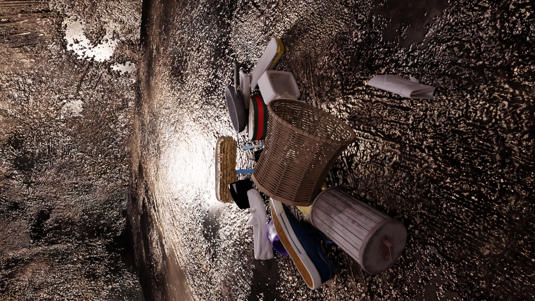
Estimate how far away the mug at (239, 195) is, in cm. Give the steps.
Opposite edges: (241, 180), (241, 209)
True size parallel to the image plane ~ 10.9 cm
Size in pixels = 209 - 180 = 29 px
Focal length ~ 380 px
Depth = focal length * true size / size in pixels = 380 * 10.9 / 29 = 142.8 cm
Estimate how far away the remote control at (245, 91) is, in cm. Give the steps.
Opposite edges: (244, 72), (246, 109)
True size parallel to the image plane ~ 13.3 cm
Size in pixels = sqrt((246 - 244)**2 + (109 - 72)**2) = 37 px
Depth = focal length * true size / size in pixels = 380 * 13.3 / 37 = 136.6 cm
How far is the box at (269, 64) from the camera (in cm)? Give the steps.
Opposite edges: (281, 40), (251, 88)
True size parallel to the image plane ~ 18.9 cm
Size in pixels = sqrt((281 - 251)**2 + (88 - 40)**2) = 57 px
Depth = focal length * true size / size in pixels = 380 * 18.9 / 57 = 126.0 cm
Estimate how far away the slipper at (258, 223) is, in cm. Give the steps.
Opposite edges: (251, 188), (263, 259)
True size parallel to the image plane ~ 25.0 cm
Size in pixels = sqrt((263 - 251)**2 + (259 - 188)**2) = 72 px
Depth = focal length * true size / size in pixels = 380 * 25.0 / 72 = 131.9 cm
